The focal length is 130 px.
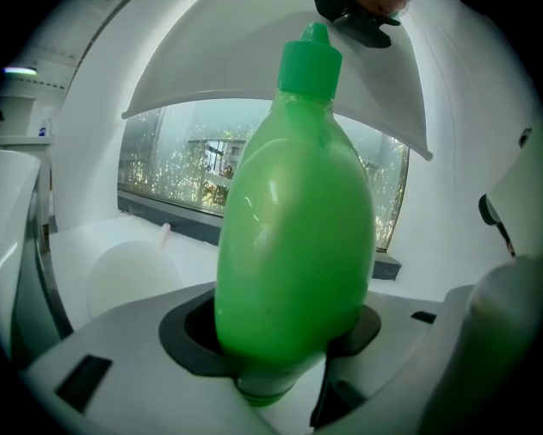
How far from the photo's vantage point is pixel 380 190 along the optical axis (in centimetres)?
31.1

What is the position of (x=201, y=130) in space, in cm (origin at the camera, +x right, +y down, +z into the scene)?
(-24.4, -30.5, 37.5)

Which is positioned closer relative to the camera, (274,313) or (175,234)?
(274,313)

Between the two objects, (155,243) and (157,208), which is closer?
(155,243)

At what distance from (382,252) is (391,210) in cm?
12.5

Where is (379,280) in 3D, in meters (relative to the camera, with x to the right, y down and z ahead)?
(0.256, 0.149, 0.239)

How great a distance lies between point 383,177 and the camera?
0.302 meters

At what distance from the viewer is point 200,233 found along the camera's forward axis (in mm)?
280

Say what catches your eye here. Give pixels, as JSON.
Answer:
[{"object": "bottle", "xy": [293, 232]}]

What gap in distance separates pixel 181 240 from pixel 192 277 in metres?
0.121

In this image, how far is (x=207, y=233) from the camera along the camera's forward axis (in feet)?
0.913

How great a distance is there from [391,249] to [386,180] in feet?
0.652

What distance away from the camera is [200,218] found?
30.2cm

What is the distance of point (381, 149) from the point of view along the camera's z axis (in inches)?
11.15

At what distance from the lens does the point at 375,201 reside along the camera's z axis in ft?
1.050

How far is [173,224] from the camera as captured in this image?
0.289 metres

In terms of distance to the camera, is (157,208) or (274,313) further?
(157,208)

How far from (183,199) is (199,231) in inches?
8.82
